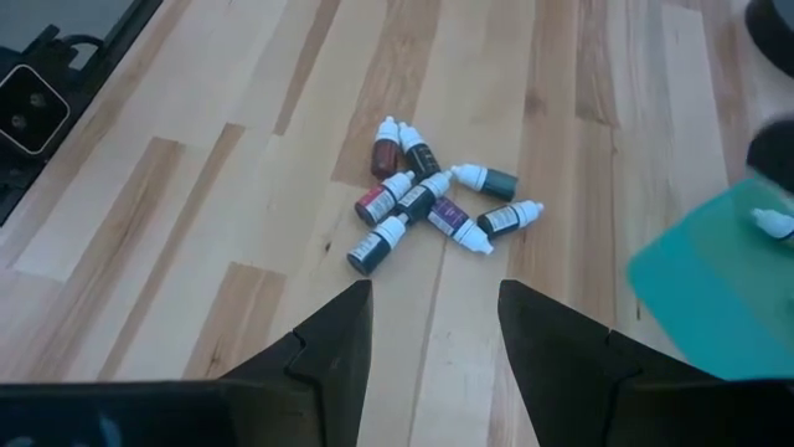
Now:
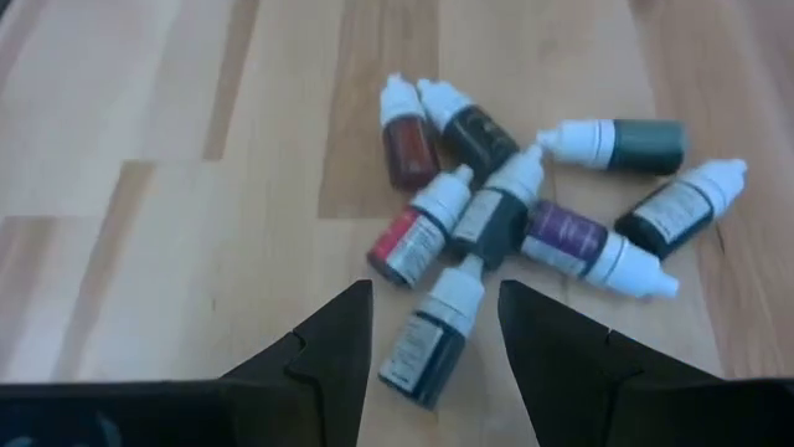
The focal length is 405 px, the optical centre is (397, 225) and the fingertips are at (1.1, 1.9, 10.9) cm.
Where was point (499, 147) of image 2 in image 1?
[430, 167]
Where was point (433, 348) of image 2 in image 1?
[375, 244]
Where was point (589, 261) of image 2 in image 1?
[455, 228]
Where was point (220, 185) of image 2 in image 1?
[280, 151]
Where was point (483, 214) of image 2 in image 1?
[414, 195]
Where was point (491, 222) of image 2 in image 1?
[417, 200]
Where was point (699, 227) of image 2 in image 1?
[512, 229]
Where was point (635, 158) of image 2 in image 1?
[493, 189]
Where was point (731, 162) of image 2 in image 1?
[536, 203]
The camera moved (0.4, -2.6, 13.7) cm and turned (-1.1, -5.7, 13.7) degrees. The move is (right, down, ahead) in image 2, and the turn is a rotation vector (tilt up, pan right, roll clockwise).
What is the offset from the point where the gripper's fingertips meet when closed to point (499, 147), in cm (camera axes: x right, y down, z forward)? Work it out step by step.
Match in image 1: (430, 167)
Lens distortion: small
Corrected for the turn = (430, 167) rotated by (1.1, 5.7, -13.7) degrees = (455, 147)
Shift in x = 455 - 499 = -44 px
Pixels from centre = 455 - 397 = 58 px
Depth = (focal length * move right - pixels from centre * move ahead) / shift = (405 * 0.4 - 58 * 13.7) / (-44) = (162 - 794.6) / (-44) = -632.6 / (-44) = 14.4 cm
Right of the camera = (x - centre x) * depth / focal length = (499 - 397) * 14.4 / 405 = 3.6 cm
Down from the camera = (y - centre y) * depth / focal length = (147 - 225) * 14.4 / 405 = -2.8 cm
Offset = (right, down, depth) - fingertips = (3.6, -2.8, 14.4) - (1.1, 1.9, 10.9) = (2.5, -4.7, 3.5) cm
If I closed now, would that point be between the fingertips? no
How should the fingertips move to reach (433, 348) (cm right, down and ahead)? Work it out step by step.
Match in image 1: (375, 244)
Lens distortion: small
Corrected for the turn = (375, 244) rotated by (1.1, 5.7, -13.7) degrees = (419, 236)
Shift in y = 236 - 348 = -112 px
Pixels from centre = 236 - 225 = 11 px
Depth = (focal length * move down - pixels from centre * move ahead) / shift = (405 * (-2.6) - 11 * 13.7) / (-112) = (-1053 - 150.7) / (-112) = -1203.7 / (-112) = 10.7 cm
Right of the camera = (x - centre x) * depth / focal length = (433 - 397) * 10.7 / 405 = 1.0 cm
Down from the camera = (y - centre y) * depth / focal length = (348 - 225) * 10.7 / 405 = 3.2 cm
Offset = (right, down, depth) - fingertips = (1.0, 3.2, 10.7) - (1.1, 1.9, 10.9) = (-0.1, 1.3, -0.2) cm
If I closed now, would that point be between the fingertips? maybe
